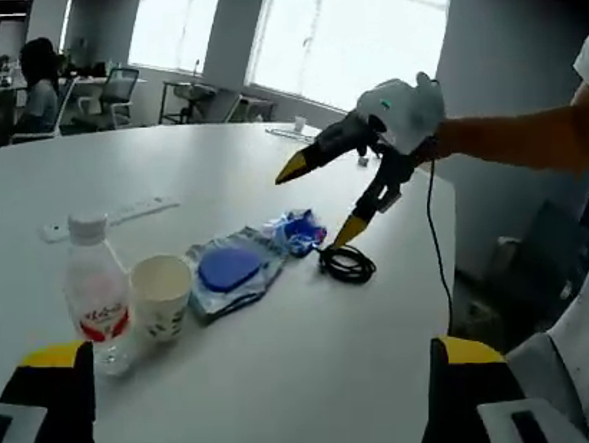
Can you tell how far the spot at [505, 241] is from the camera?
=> Somewhere near 155 cm.
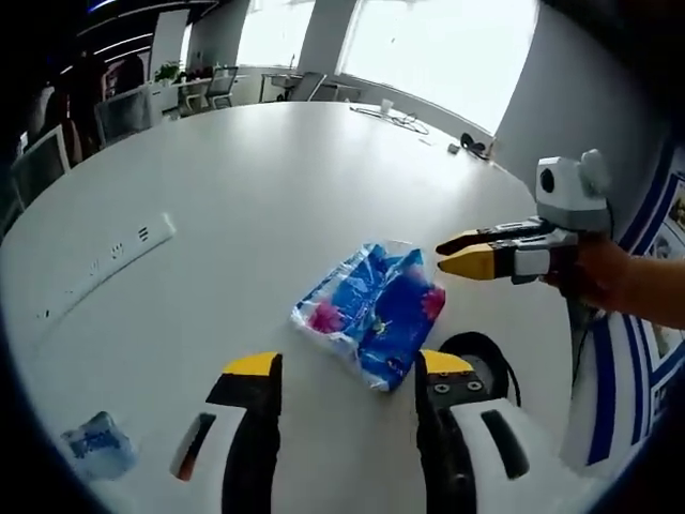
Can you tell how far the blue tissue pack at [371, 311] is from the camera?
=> Somewhere near 16 cm.
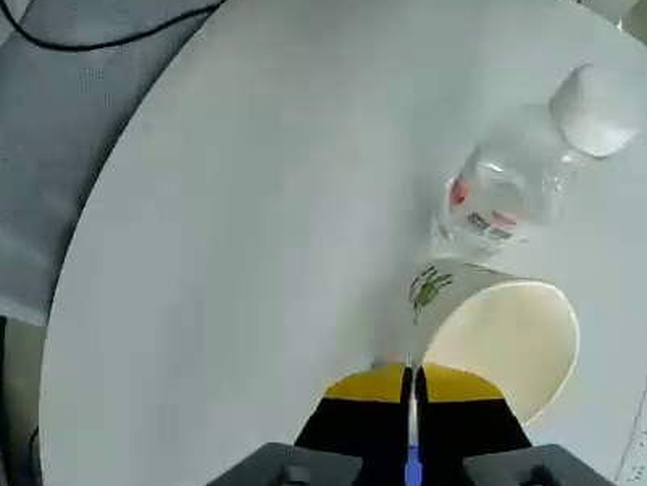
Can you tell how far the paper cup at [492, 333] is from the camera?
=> Somewhere near 10 cm.
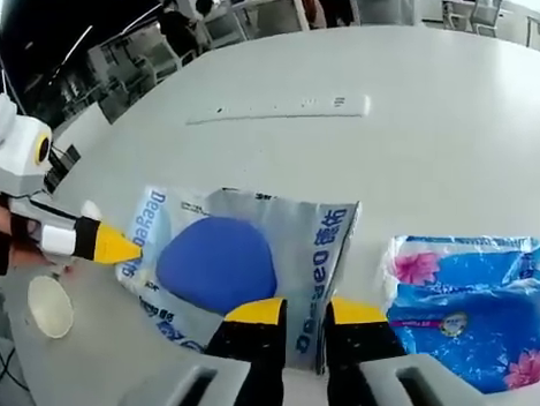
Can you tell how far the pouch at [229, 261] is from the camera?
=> Somewhere near 17 cm.
